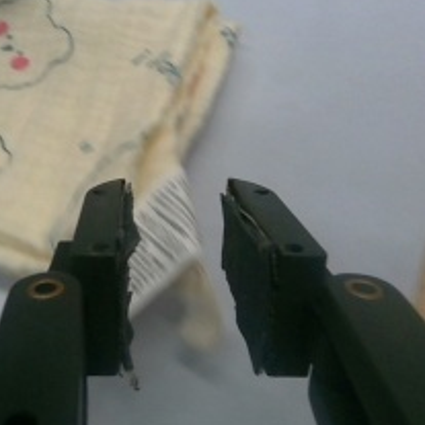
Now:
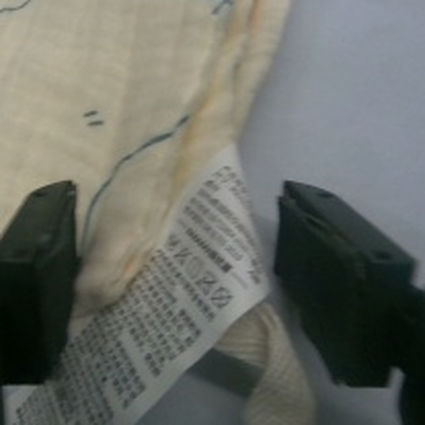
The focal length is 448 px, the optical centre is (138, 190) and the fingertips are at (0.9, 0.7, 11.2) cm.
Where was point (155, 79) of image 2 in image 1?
[129, 121]
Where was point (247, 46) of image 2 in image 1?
[188, 107]
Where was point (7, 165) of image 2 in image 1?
[24, 181]
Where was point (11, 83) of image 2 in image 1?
[28, 132]
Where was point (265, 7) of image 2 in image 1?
[202, 84]
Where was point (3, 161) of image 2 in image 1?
[21, 179]
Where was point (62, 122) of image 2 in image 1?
[62, 154]
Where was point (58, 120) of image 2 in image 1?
[59, 153]
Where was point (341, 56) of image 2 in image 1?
[257, 117]
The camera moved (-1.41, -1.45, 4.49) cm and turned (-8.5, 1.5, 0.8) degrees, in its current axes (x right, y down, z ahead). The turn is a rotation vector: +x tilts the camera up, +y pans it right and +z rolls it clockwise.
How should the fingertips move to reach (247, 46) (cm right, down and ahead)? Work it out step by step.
Match in image 1: (188, 107)
Lens distortion: small
Without the rotation = (188, 107) rotated by (8.5, -1.5, -0.8) degrees = (176, 35)
Disparity in x = 176 - 247 = -71 px
Pixels from centre = 176 - 138 = 38 px
Depth = (focal length * move right - pixels from centre * move ahead) / disparity = (448 * (-1.41) - 38 * 4.49) / (-71) = (-631.68 - 170.62) / (-71) = -802.3 / (-71) = 11.3 cm
Right of the camera = (x - centre x) * depth / focal length = (247 - 138) * 11.3 / 448 = 2.7 cm
Down from the camera = (y - centre y) * depth / focal length = (46 - 190) * 11.3 / 448 = -3.6 cm
Offset = (right, down, depth) - fingertips = (2.7, -3.6, 11.3) - (0.9, 0.7, 11.2) = (1.8, -4.3, 0.1) cm
Between the fingers? no
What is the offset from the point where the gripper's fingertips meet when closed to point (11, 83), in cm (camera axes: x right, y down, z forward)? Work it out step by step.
Match in image 1: (28, 132)
Lens distortion: small, but the shift is too small to rely on once the turn is undone
Depth ≈ 12.0 cm
Right of the camera = (x - centre x) * depth / focal length = (11 - 138) * 12.0 / 448 = -3.4 cm
Down from the camera = (y - centre y) * depth / focal length = (83 - 190) * 12.0 / 448 = -2.9 cm
Offset = (right, down, depth) - fingertips = (-3.4, -2.9, 12.0) - (0.9, 0.7, 11.2) = (-4.3, -3.6, 0.8) cm
Between the fingers? no
